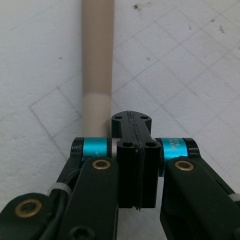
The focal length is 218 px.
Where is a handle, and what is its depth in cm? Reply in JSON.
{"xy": [96, 60], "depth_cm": 13.2}
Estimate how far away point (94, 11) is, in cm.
13.8
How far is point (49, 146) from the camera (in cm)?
11.6
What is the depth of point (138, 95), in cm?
12.6
